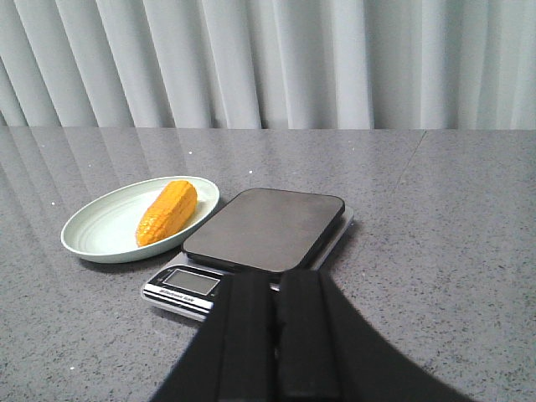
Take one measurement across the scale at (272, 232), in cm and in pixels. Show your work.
Physical span ≈ 22.5 cm
Edges: (145, 299), (341, 199)
Span in pixels = √((341 - 145)² + (299 - 199)²) = 220 px
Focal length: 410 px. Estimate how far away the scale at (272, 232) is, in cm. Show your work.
Distance from the camera = focal length × physical span / span in pixels = 410 × 22.5 / 220 = 41.9 cm
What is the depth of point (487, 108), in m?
0.687
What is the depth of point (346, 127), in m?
0.781
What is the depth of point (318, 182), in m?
0.588
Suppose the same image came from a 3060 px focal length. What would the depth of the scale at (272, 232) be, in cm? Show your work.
Distance from the camera = focal length × physical span / span in pixels = 3060 × 22.5 / 220 = 313.0 cm
